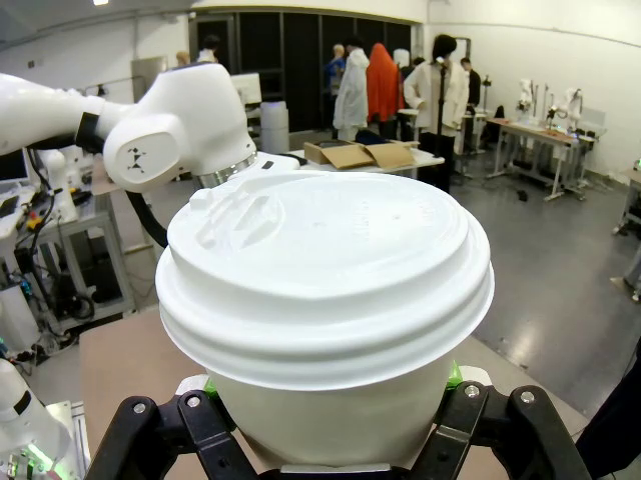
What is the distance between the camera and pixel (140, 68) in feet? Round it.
roughly 16 feet
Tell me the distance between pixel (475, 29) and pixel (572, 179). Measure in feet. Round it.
roughly 12 feet
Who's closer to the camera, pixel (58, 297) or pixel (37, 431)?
pixel (37, 431)
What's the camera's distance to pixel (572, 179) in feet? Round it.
roughly 14 feet
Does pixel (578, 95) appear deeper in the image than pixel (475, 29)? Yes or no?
no
